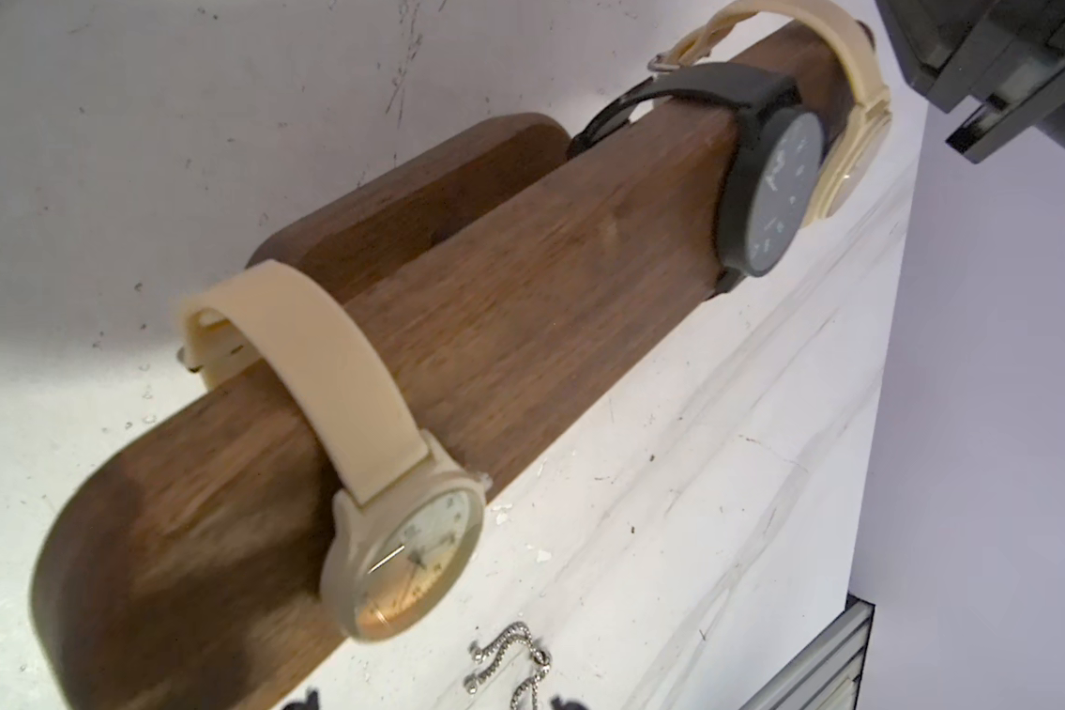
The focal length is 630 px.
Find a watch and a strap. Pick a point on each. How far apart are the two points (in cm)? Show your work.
Watch: pixel (410, 500), depth ~ 9.8 cm
Strap: pixel (266, 316), depth ~ 9.7 cm
Difference across the image ~ 3.5 cm
Depth difference = 9.8 - 9.7 = 0.1 cm
Distance = sqrt(difference across the image**2 + depth difference**2) = sqrt(3.5**2 + 0.1**2) = 3.5 cm
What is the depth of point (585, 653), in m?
0.311
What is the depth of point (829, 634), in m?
0.549
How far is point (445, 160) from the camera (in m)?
0.196
